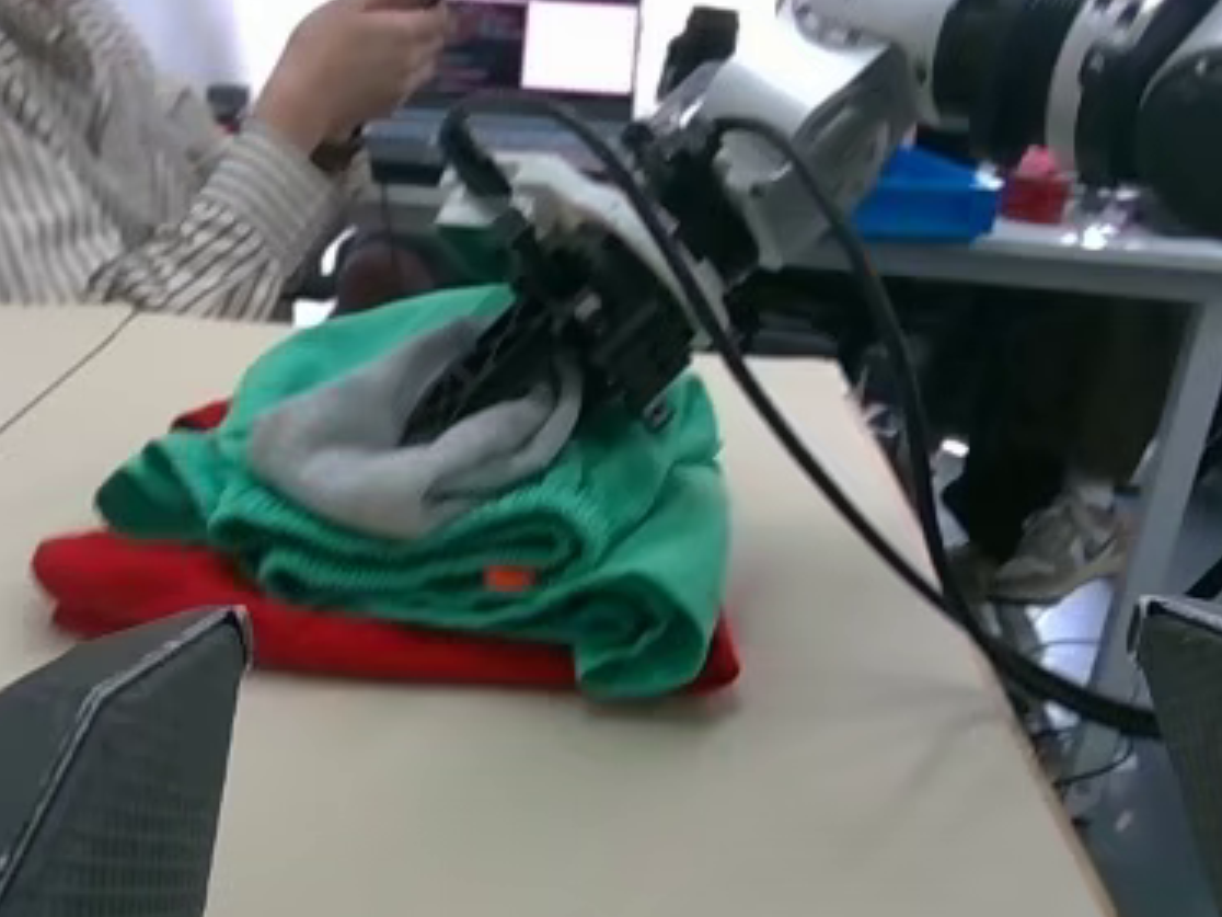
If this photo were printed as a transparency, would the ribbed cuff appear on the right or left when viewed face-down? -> right
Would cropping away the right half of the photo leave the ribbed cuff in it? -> yes
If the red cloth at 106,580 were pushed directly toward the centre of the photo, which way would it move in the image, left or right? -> right
